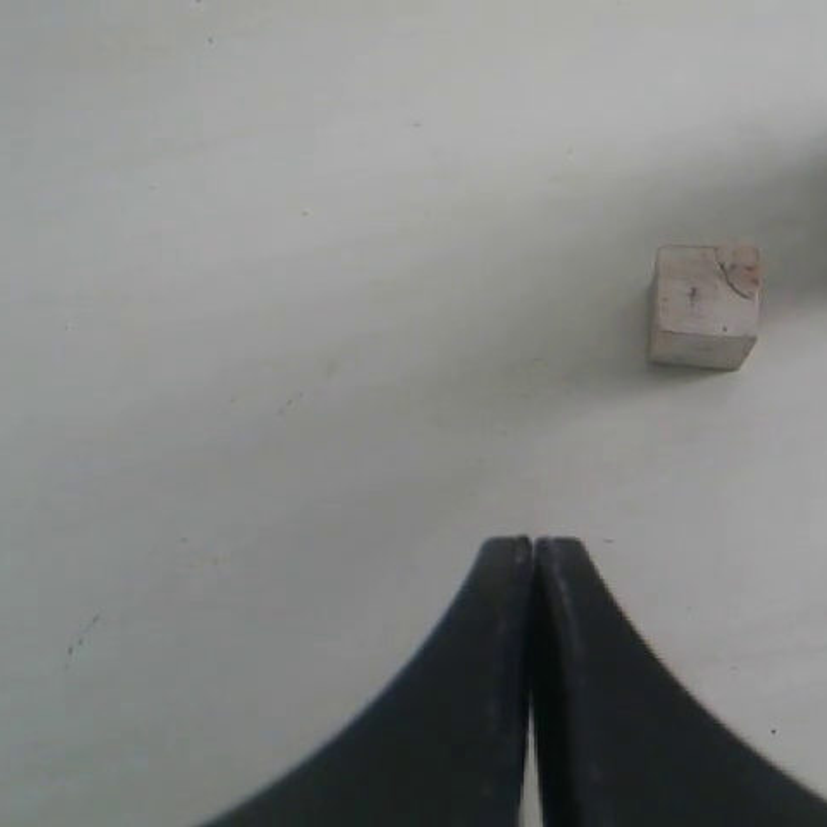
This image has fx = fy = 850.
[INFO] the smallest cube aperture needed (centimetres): 4.2
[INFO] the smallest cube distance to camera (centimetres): 33.5
